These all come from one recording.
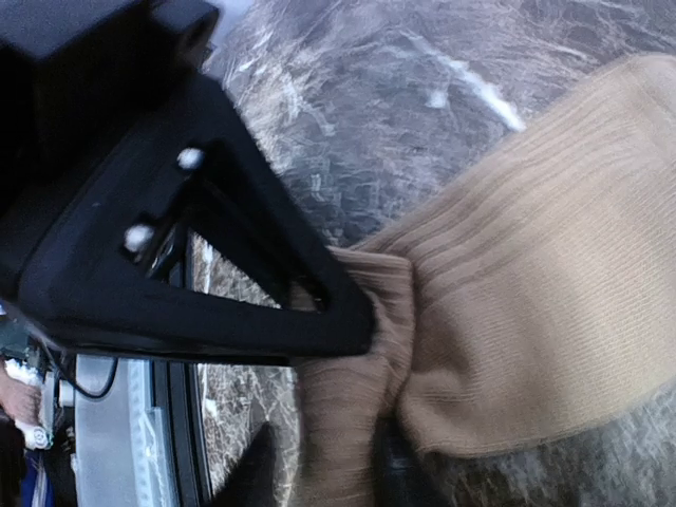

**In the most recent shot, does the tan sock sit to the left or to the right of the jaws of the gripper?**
right

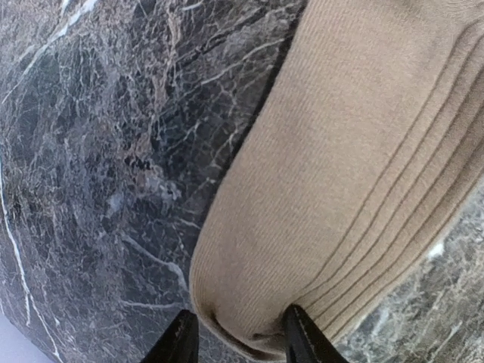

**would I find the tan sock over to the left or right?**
right

